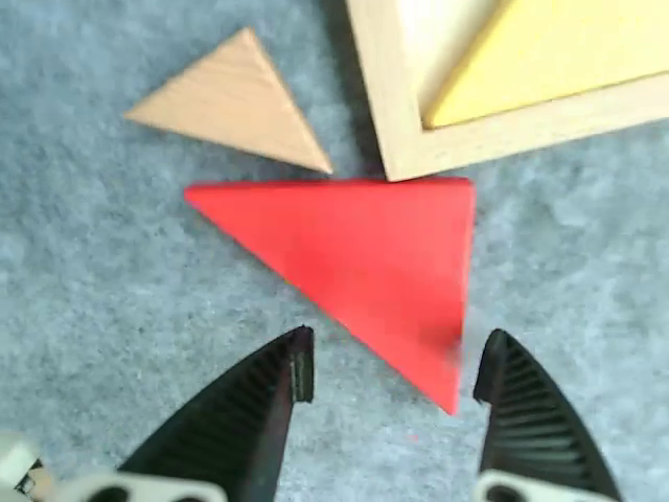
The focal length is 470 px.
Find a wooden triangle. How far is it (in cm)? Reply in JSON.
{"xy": [235, 105], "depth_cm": 10.2}
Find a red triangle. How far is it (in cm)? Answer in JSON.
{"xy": [366, 252], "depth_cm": 11.7}
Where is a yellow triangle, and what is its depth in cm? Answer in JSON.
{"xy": [564, 53], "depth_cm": 9.4}
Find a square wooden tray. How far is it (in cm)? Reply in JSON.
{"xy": [523, 130], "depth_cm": 10.2}
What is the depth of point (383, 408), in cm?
14.9
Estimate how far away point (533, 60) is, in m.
0.10
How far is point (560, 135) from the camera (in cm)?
10.2
